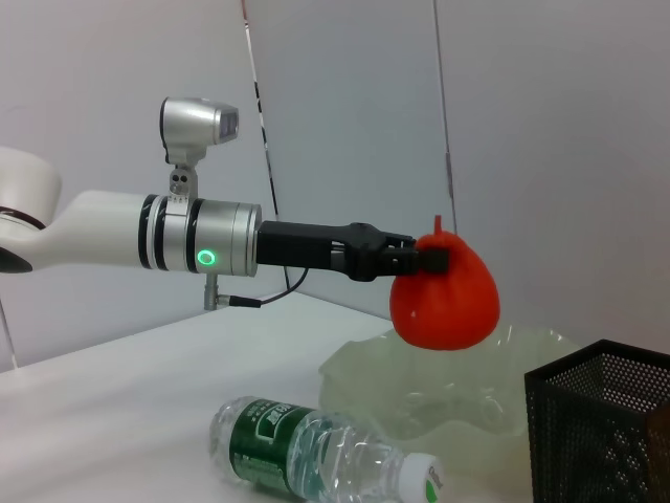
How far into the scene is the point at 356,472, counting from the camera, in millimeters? 412 millimetres
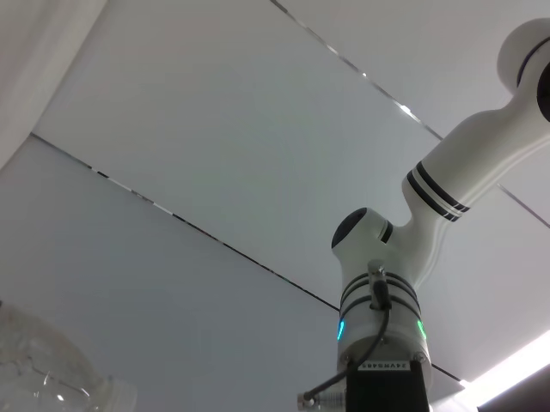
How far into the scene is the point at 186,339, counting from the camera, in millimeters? 765 millimetres
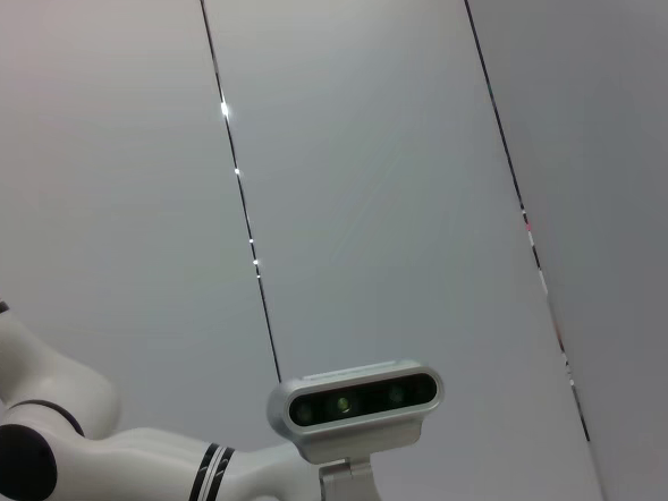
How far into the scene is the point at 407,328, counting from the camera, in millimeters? 941 millimetres
